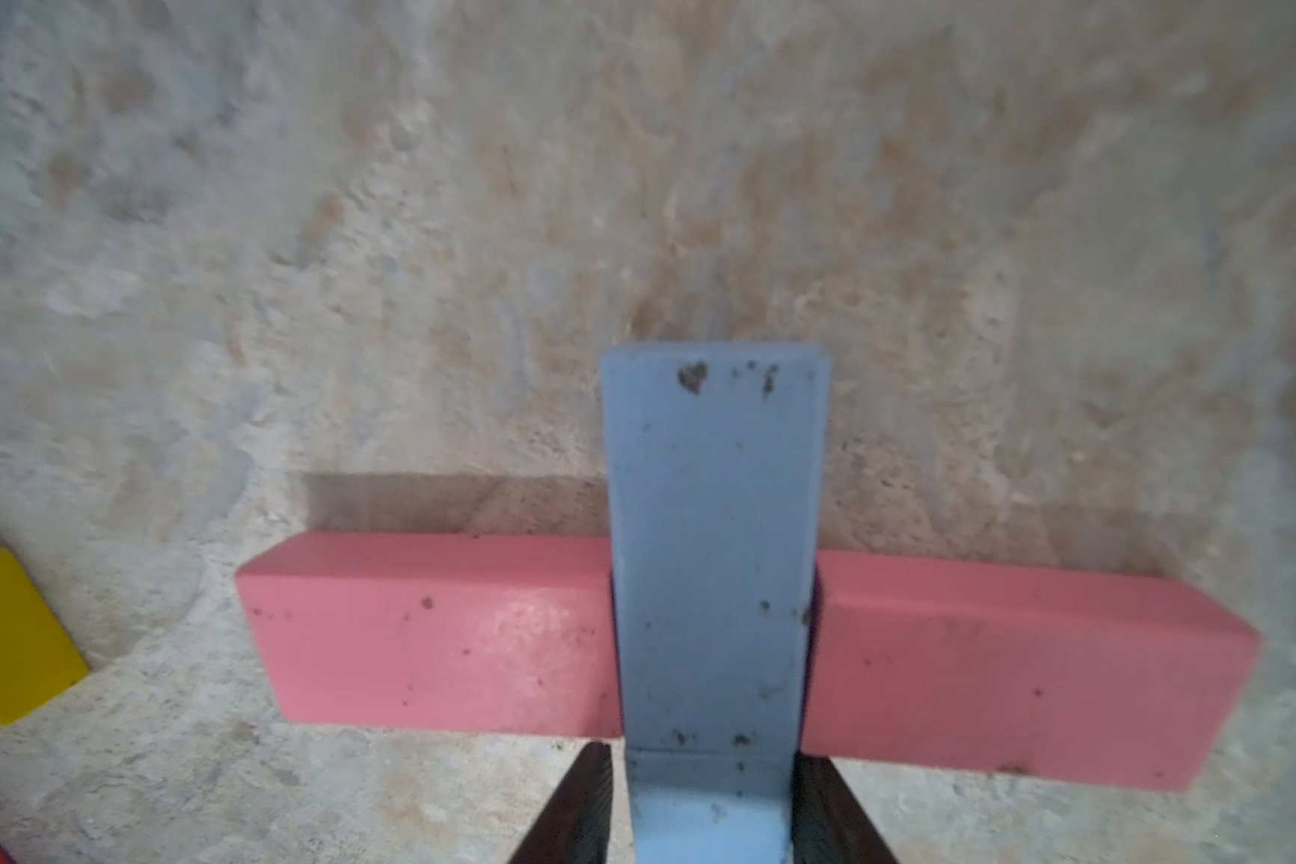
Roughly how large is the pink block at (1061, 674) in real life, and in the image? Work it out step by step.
Actual size ≈ 6.1 cm
Edge pixels: (814, 650), (1239, 692)
Size in the image = √((1239 − 814)² + (692 − 650)²) = 427 px
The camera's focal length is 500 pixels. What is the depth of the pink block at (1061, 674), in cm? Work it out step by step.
Depth = focal length × actual size / size in the image = 500 × 6.1 / 427 = 7.1 cm
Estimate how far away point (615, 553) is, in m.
0.071
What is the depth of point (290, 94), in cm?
6.8
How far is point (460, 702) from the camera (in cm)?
8.4
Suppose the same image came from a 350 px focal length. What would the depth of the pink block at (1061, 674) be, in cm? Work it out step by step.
Depth = focal length × actual size / size in the image = 350 × 6.1 / 427 = 5.0 cm
